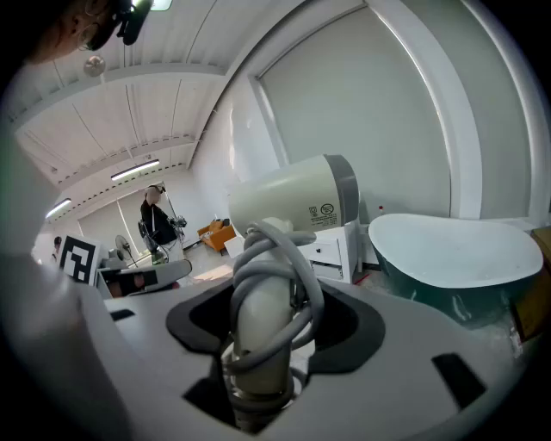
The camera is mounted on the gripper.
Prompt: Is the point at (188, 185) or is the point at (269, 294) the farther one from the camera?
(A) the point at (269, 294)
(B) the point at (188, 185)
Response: B

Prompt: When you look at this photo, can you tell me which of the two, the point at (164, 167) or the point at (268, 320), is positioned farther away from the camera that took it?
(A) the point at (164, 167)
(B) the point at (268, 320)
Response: A

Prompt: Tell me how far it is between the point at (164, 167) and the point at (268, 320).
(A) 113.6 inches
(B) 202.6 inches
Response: B

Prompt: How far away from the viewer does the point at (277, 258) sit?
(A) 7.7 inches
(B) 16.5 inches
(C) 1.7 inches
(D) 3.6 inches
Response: D

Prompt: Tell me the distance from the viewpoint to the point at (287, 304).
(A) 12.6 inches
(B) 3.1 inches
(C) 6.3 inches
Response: B

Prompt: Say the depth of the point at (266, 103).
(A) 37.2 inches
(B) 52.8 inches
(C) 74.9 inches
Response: B

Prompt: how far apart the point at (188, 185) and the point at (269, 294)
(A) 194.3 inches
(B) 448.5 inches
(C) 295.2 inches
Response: A

